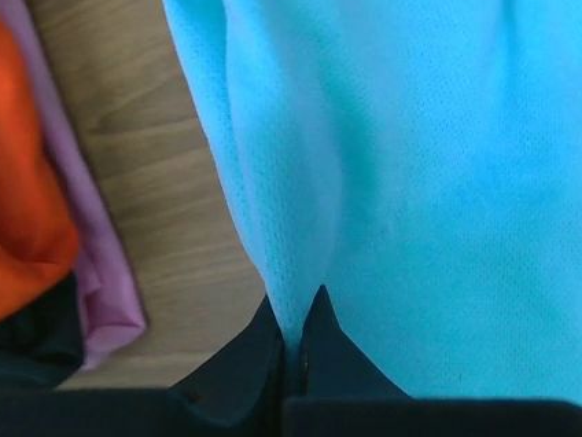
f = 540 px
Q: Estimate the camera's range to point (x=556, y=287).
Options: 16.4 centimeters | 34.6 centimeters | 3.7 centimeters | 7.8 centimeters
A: 16.4 centimeters
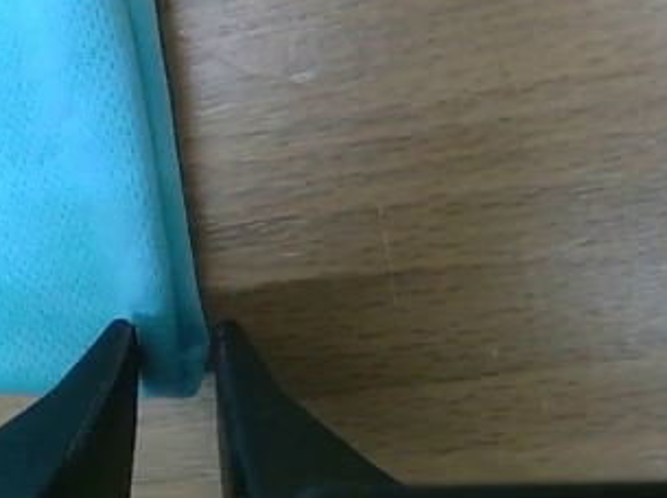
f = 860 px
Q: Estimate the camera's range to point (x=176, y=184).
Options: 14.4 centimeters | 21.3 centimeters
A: 14.4 centimeters
